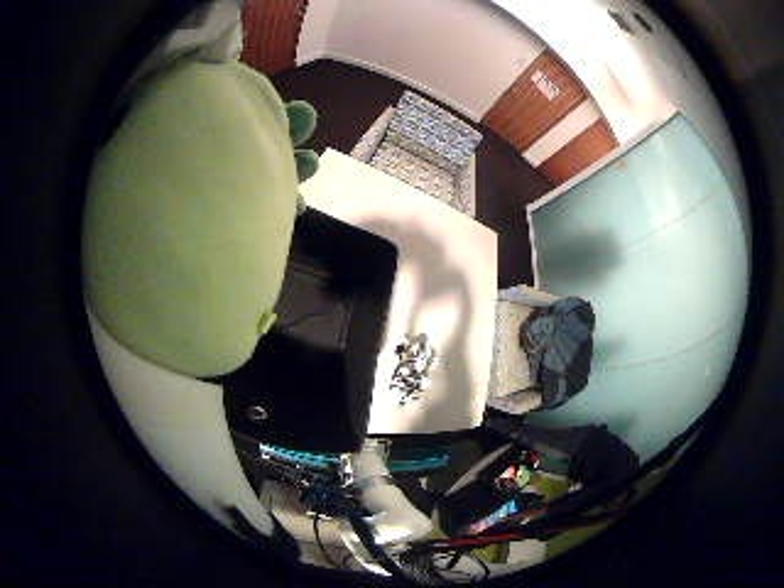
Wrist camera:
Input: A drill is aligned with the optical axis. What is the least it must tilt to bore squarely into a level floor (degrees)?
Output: 19 deg.
